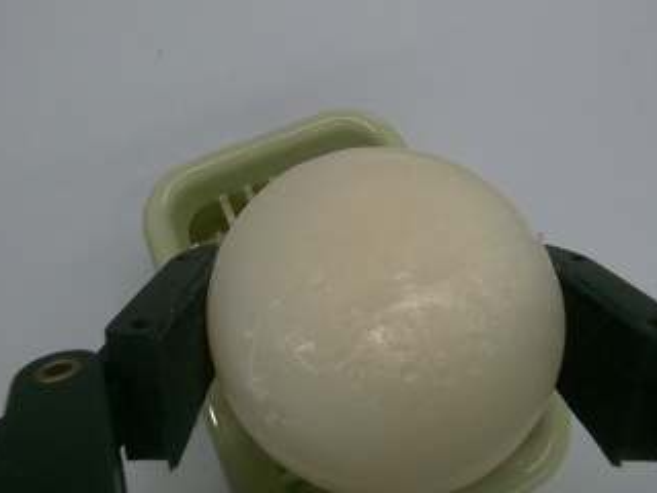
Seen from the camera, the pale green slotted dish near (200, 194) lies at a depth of 141 mm.
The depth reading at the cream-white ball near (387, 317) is 68 mm.
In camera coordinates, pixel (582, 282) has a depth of 81 mm.
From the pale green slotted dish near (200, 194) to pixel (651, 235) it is 165 mm.
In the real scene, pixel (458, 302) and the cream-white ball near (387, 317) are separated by 12 mm, point to point.
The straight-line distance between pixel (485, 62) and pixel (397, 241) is 164 mm.
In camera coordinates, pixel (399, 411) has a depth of 64 mm.
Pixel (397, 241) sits 73 mm from the camera.
